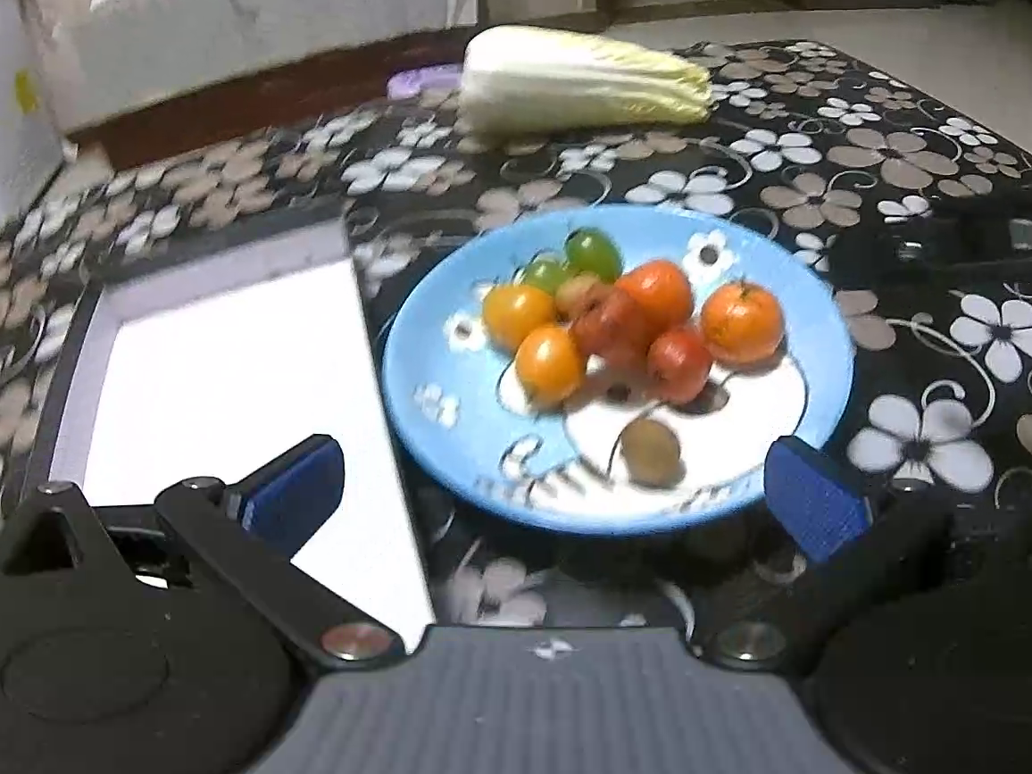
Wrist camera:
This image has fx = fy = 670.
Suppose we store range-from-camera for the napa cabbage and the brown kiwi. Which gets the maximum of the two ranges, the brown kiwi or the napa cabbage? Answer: the napa cabbage
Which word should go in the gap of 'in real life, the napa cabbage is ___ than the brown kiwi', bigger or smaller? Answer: bigger
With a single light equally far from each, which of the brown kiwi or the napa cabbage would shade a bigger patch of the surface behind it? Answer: the napa cabbage
